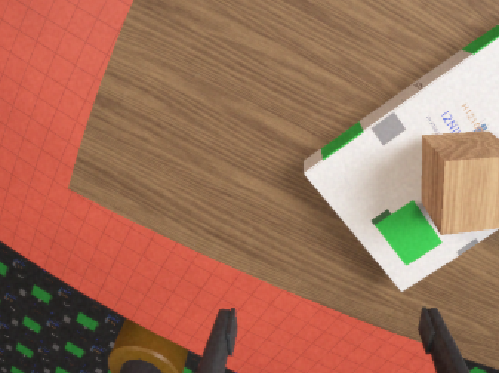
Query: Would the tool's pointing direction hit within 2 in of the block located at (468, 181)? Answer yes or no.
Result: no
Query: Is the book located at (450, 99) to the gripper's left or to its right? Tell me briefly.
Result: right
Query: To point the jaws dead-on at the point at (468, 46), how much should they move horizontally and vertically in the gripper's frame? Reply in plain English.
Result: 4.8 in to the right and 3.6 in up to line up with the point at (468, 46).
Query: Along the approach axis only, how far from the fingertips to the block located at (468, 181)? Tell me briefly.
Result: 5.3 in or so.
